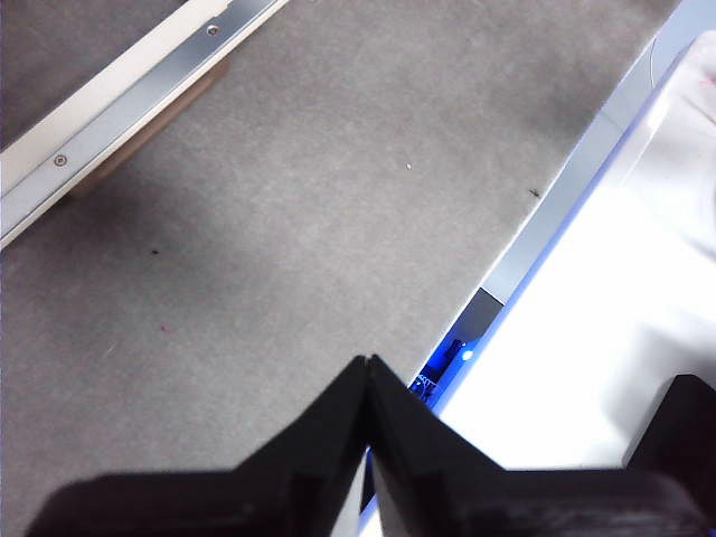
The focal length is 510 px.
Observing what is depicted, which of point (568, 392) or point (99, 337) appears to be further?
point (568, 392)

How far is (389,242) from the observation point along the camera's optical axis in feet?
1.184

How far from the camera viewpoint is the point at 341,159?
36.7cm

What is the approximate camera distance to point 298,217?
1.156 ft

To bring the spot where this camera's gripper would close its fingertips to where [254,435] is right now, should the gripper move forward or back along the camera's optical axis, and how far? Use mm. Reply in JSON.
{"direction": "forward", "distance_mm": 196}

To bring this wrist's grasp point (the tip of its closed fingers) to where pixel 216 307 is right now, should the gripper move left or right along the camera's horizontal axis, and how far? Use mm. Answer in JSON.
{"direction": "left", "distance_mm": 98}

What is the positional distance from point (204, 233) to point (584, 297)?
27.4 centimetres

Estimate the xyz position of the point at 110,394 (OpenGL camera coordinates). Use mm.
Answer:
(-155, -76, -309)

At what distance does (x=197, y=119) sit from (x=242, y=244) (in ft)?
0.310

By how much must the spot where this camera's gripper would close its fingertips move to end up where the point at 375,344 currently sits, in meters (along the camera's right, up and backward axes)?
(0.005, -0.021, -0.221)

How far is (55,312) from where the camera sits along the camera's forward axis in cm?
31.2

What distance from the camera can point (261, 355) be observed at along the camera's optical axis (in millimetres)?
329

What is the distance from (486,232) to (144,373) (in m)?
0.250

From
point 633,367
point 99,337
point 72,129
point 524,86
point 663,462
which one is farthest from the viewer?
point 524,86

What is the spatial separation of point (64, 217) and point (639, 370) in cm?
40.5

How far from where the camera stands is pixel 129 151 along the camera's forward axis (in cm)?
34.1

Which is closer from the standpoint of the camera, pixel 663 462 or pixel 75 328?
pixel 75 328

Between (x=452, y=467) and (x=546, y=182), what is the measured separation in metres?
0.352

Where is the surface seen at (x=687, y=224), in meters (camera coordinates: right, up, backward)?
(0.253, 0.035, -0.403)

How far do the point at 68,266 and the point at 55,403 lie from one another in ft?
0.272

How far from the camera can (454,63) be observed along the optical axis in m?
0.401

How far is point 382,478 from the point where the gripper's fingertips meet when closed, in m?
0.023

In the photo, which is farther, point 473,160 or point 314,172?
point 473,160

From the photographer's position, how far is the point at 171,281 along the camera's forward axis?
1.077ft

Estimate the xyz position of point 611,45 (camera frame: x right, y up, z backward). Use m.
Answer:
(0.207, 0.190, -0.432)

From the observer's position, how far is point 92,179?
332mm

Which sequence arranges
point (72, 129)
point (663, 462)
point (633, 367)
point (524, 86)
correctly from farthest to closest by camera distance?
1. point (524, 86)
2. point (633, 367)
3. point (663, 462)
4. point (72, 129)
